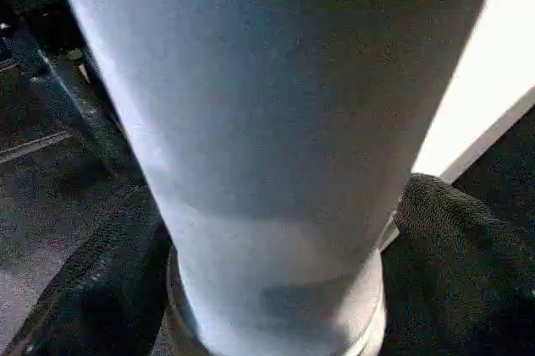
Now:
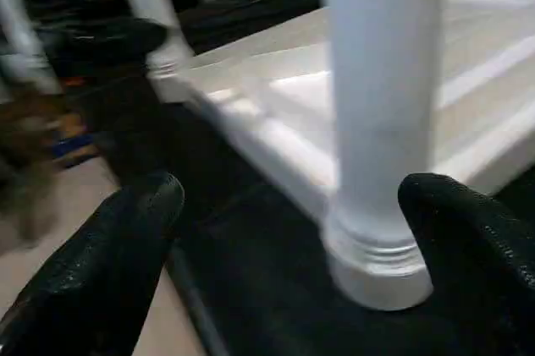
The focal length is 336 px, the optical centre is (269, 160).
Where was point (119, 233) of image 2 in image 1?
on the gripper
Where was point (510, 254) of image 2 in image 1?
on the gripper
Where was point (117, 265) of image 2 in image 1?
on the gripper
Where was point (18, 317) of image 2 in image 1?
on the gripper
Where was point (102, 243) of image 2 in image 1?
on the gripper
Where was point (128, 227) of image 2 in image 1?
on the gripper
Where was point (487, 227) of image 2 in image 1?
on the gripper
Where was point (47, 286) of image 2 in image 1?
on the gripper
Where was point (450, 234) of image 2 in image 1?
on the gripper
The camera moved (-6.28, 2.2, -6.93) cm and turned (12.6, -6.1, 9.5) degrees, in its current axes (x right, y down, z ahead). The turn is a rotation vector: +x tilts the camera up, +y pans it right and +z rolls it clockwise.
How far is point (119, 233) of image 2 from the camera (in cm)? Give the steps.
Same point in image 1: it moves with the camera, so can't triangulate
Depth ≈ 6.8 cm
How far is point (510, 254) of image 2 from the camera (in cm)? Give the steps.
Same point in image 1: it moves with the camera, so can't triangulate
Depth ≈ 6.1 cm
